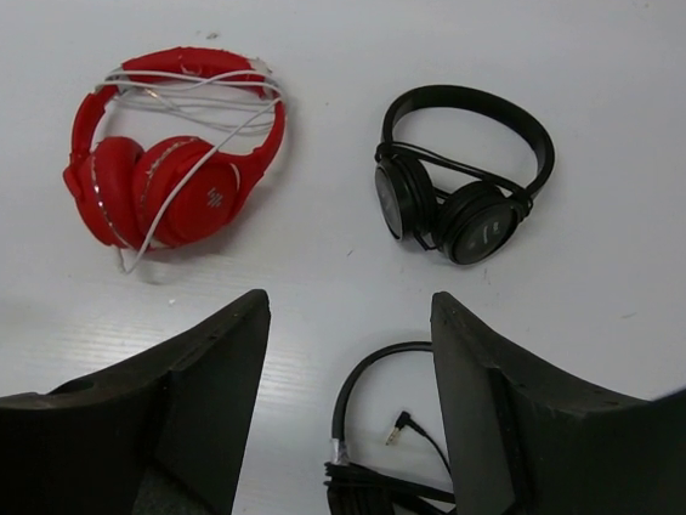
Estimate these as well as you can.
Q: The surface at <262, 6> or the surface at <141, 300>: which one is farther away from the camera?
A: the surface at <262, 6>
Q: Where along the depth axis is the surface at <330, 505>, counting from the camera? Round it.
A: 31 cm
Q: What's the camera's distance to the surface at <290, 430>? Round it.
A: 37 cm
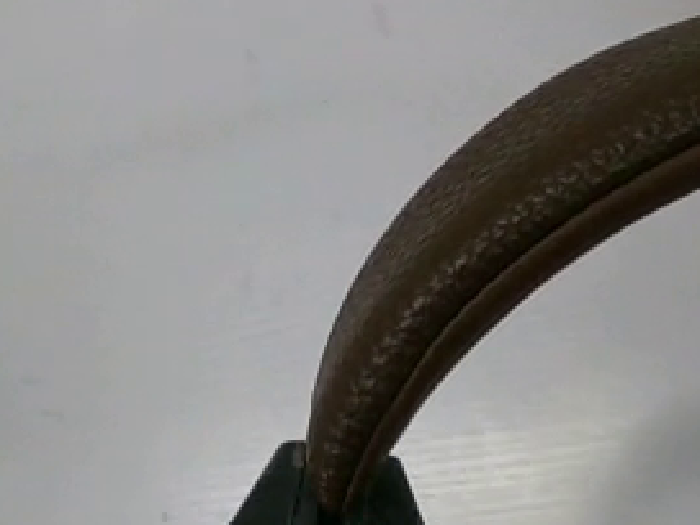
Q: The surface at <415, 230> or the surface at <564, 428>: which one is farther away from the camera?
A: the surface at <564, 428>
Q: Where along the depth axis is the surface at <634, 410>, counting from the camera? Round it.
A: 39 cm
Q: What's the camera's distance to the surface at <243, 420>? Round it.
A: 44 cm
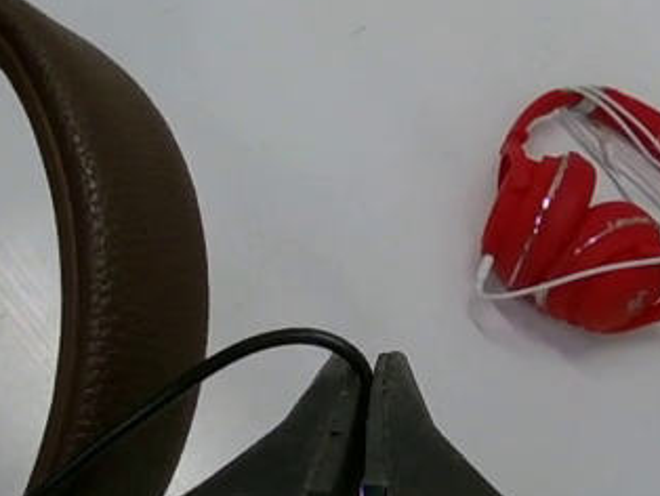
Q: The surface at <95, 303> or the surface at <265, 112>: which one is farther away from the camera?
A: the surface at <265, 112>
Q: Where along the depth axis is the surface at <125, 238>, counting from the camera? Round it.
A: 15 cm
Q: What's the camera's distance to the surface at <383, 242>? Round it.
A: 52 cm
